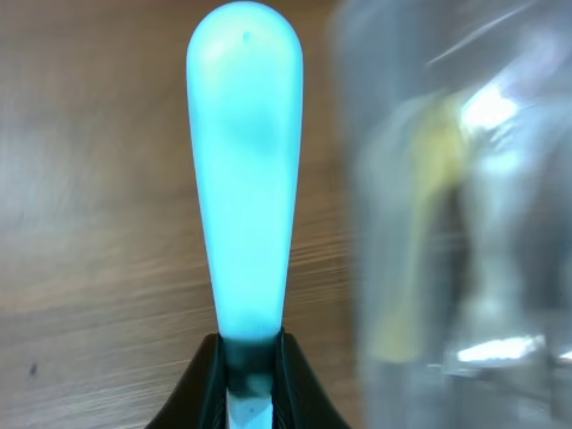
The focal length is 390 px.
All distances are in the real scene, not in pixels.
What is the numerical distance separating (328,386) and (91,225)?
0.176 m

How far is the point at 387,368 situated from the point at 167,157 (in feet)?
0.621

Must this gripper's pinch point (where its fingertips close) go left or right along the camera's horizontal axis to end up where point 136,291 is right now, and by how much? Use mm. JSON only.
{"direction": "left", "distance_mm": 80}

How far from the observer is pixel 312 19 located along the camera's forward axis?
0.224m

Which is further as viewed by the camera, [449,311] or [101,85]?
[449,311]

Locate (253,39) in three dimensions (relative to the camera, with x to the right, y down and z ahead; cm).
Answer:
(-0.6, -3.1, 6.9)

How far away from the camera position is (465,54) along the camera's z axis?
239 millimetres

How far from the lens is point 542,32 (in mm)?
245

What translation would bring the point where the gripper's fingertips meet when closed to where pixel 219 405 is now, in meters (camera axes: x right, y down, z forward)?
(-0.003, 0.002, -0.022)

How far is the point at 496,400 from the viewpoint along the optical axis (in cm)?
26.5

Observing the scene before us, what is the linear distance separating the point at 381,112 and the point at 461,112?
0.049m

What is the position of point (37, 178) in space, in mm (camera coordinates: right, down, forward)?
(-142, -21, 209)

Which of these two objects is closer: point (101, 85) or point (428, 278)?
point (101, 85)

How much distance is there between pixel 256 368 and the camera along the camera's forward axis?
0.092 m

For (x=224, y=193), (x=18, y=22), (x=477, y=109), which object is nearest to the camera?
(x=224, y=193)

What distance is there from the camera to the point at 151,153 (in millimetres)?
217

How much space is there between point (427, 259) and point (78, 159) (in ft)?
0.714

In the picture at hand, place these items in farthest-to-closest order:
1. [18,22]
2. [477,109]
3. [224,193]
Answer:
[477,109], [18,22], [224,193]

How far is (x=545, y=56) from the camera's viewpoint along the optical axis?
0.808ft

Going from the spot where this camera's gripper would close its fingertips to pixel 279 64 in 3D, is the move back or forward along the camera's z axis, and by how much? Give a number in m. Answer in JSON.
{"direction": "back", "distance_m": 0.024}

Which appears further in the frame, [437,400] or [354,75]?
[437,400]

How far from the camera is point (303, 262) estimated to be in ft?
0.776

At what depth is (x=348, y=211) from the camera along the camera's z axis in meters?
0.238

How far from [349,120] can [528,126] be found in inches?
4.41

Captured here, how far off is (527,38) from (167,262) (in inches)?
10.01

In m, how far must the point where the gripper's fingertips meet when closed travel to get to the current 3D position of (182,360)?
0.157

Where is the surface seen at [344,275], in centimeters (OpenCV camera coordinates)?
(3.6, 3.8, 24.1)
